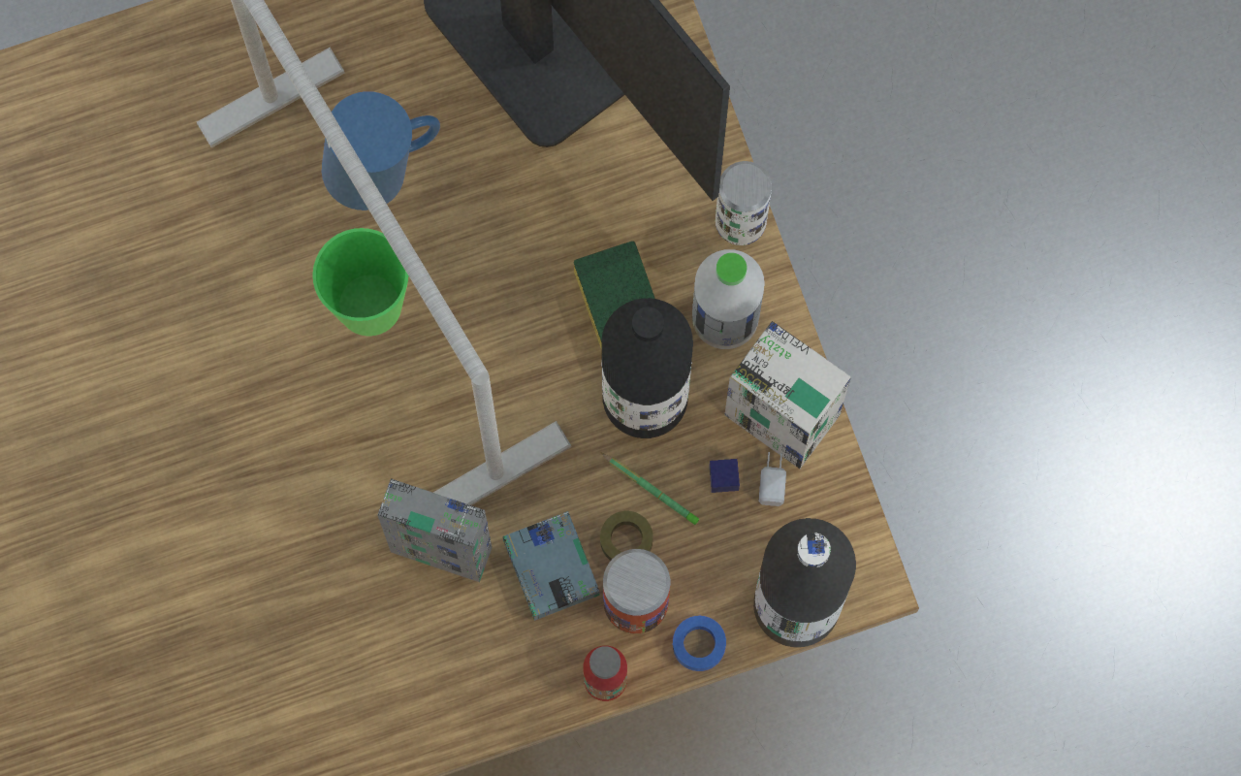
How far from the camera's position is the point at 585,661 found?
11.049 feet

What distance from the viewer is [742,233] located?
11.500 ft

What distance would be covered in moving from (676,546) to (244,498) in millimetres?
442

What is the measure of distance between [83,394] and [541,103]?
1.839 feet

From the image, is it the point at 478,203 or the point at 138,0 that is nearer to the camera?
the point at 478,203

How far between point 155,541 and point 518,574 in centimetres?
37.2

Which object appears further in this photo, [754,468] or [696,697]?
[696,697]

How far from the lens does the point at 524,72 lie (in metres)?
3.587

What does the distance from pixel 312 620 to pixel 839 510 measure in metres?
0.545

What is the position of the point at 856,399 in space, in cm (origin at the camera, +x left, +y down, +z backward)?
(-29.7, 1.4, -431.5)

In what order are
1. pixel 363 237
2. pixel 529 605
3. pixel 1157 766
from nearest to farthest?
pixel 363 237 < pixel 529 605 < pixel 1157 766

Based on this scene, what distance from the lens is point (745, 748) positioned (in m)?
4.215

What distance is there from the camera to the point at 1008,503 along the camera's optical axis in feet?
14.057

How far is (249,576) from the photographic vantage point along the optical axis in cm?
347.6

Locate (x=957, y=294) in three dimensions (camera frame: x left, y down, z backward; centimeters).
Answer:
(-42.6, -11.8, -434.6)

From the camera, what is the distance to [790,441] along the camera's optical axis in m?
3.420

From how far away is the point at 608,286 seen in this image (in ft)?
11.495
